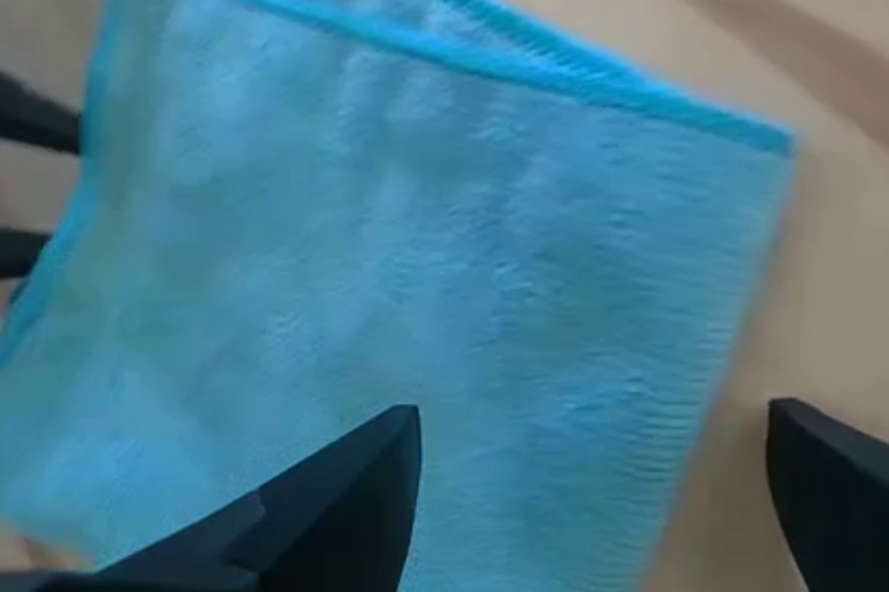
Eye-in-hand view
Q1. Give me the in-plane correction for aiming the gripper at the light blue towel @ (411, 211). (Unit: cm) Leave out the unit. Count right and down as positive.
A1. -3.5, -2.8

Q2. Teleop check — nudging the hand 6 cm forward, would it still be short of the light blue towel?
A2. no

